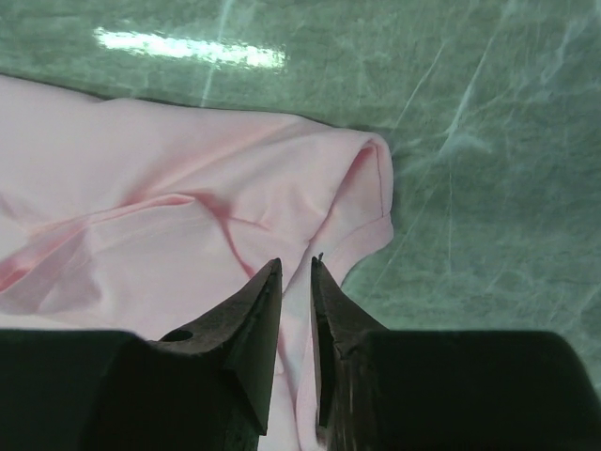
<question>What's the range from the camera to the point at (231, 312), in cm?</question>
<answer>9.2</answer>
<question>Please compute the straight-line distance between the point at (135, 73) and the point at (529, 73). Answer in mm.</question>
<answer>186</answer>
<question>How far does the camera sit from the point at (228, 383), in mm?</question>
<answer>57</answer>
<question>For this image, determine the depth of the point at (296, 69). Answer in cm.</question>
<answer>17.3</answer>
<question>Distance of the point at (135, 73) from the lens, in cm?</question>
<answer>18.7</answer>
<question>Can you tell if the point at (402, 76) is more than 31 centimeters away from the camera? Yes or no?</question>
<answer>no</answer>
